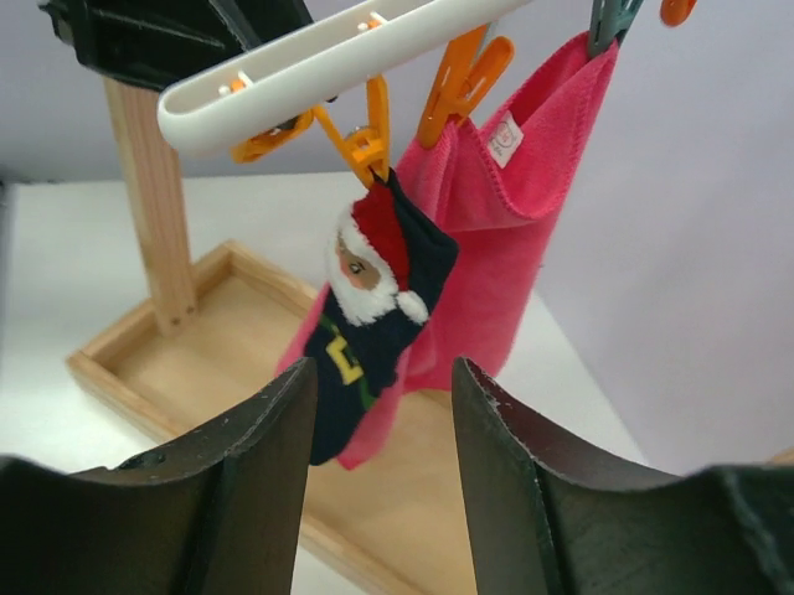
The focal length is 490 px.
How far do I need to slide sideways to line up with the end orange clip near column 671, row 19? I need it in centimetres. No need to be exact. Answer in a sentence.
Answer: For the fingers to line up with the end orange clip near column 671, row 19, the hand should shift 16 centimetres to the right.
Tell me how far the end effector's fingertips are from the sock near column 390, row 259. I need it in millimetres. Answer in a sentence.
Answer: The gap between the jaw tips and the sock near column 390, row 259 is about 94 millimetres.
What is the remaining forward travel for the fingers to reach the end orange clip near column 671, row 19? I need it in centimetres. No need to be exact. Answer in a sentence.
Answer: The approach-axis offset between the TCP and the end orange clip near column 671, row 19 is 22 centimetres.
